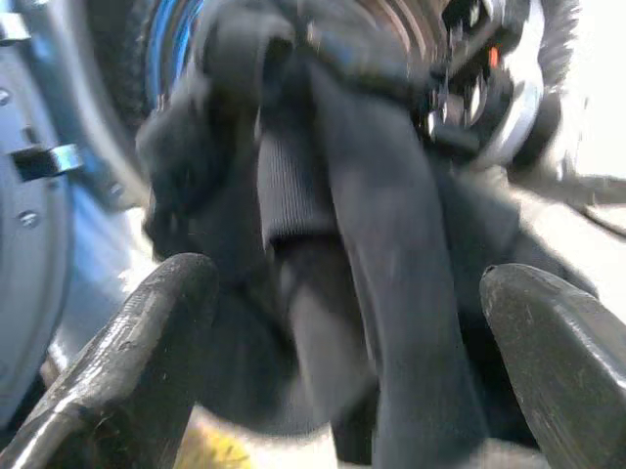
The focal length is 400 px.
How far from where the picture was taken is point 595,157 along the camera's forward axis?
190 mm

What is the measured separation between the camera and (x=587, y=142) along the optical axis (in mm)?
193

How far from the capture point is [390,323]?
0.115 metres

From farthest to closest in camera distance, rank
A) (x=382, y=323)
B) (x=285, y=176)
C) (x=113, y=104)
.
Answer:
(x=113, y=104) > (x=285, y=176) > (x=382, y=323)

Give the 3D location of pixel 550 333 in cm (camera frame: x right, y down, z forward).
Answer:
(4.3, 1.8, 7.2)

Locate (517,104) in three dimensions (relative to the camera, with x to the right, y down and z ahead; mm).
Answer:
(98, -64, 191)

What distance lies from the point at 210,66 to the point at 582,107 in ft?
0.598

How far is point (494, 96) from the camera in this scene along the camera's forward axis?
0.196m

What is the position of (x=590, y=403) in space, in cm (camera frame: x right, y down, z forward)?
(4.3, 2.6, 6.2)

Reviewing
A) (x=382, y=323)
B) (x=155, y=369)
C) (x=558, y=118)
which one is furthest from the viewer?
(x=558, y=118)

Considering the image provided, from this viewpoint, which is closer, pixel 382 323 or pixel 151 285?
pixel 151 285

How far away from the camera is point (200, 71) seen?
0.147m

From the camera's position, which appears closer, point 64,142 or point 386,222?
point 386,222

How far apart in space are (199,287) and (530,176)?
192mm

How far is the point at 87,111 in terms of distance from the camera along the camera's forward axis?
292mm

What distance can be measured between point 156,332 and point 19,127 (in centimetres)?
25.7

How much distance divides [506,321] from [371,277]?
43 mm

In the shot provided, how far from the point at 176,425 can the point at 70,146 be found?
26.0 centimetres

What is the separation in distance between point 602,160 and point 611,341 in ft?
0.535

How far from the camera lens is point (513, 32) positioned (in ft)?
0.626

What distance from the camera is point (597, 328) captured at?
0.214ft

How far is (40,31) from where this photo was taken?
0.917ft

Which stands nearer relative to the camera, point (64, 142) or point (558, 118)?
point (558, 118)
